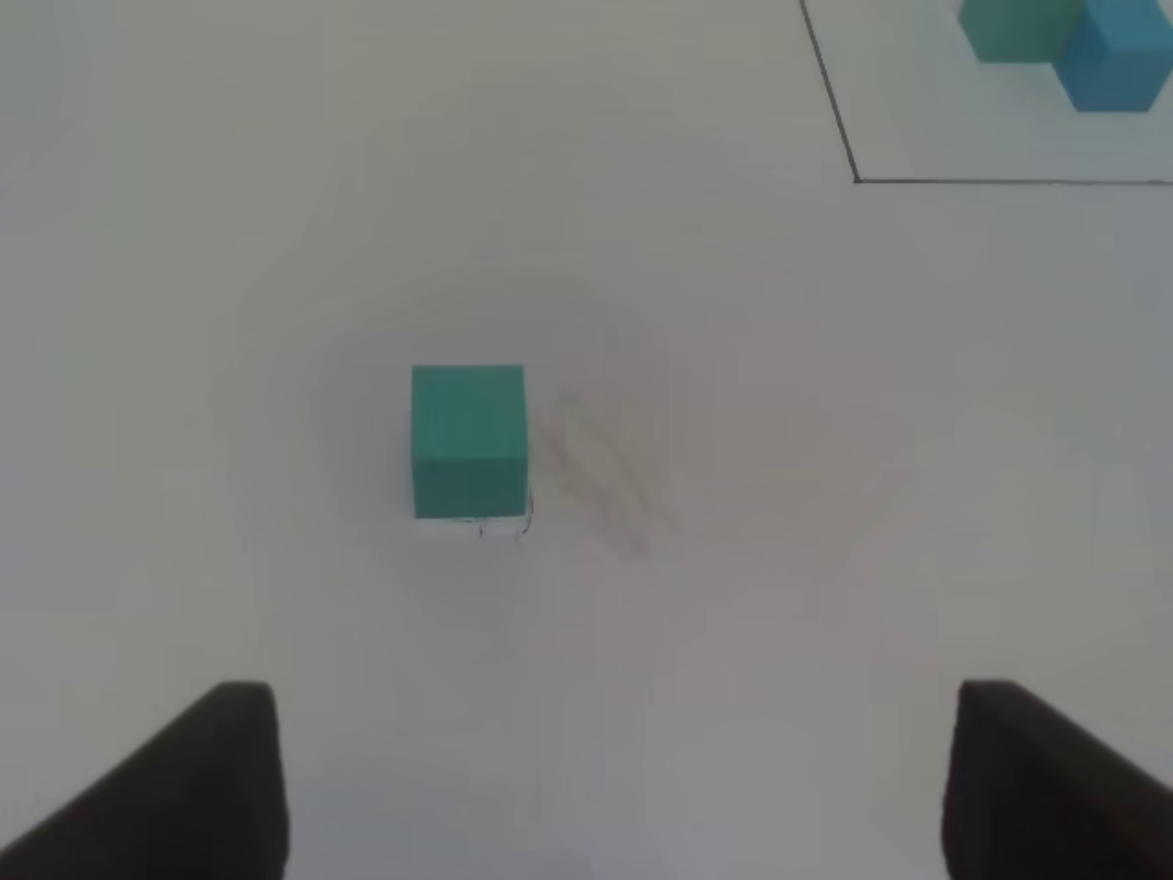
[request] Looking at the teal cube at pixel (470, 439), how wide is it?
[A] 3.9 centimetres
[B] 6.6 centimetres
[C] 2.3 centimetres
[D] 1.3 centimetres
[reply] [A]
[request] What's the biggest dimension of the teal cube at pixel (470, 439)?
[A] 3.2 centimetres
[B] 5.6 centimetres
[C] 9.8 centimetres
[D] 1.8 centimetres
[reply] [B]
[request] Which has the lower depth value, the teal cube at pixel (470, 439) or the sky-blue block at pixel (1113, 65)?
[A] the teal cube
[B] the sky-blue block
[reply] [A]
